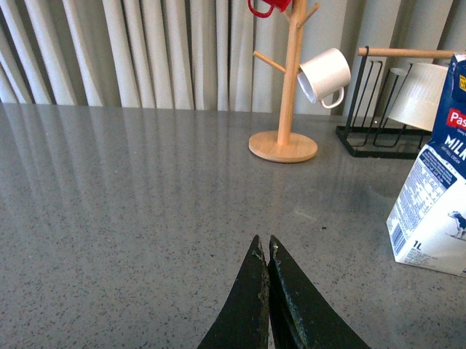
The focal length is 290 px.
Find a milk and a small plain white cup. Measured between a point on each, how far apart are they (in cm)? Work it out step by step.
Milk: pixel (434, 182), depth: about 27.3 cm
Small plain white cup: pixel (325, 75), depth: about 46.3 cm
Gap across the image: about 17.5 cm
Depth gap = 46.3 - 27.3 = 19.0 cm
Distance = sqrt(gap across the image^2 + depth gap^2) = sqrt(17.5^2 + 19.0^2) = 25.8 cm
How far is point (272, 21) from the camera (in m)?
0.633
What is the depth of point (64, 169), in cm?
46.2
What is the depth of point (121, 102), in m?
0.776
